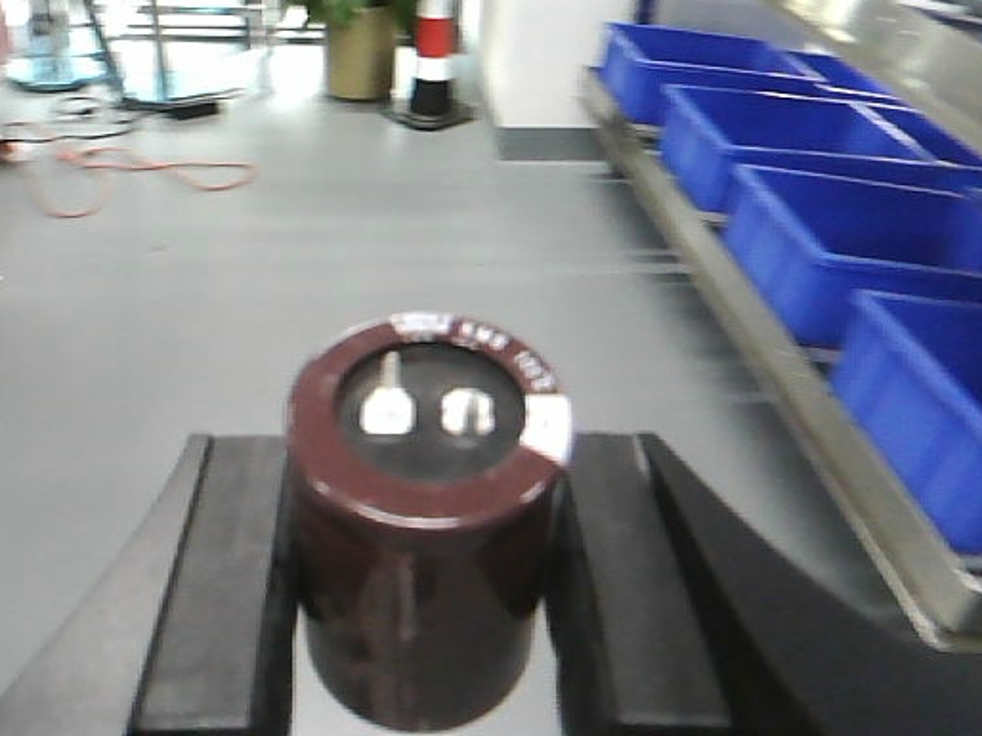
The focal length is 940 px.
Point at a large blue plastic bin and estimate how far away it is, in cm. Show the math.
Position in the image: (637, 67)
Edge pixels: (600, 69), (811, 92)
Apparent size = √((811 − 600)² + (92 − 69)²) = 212 px
Actual size ≈ 49.7 cm
Distance from the camera = focal length × actual size ÷ apparent size = 940 × 49.7 ÷ 212 = 220.4 cm
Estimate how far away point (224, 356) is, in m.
1.922
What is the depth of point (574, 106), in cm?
270.5
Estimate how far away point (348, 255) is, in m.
2.285
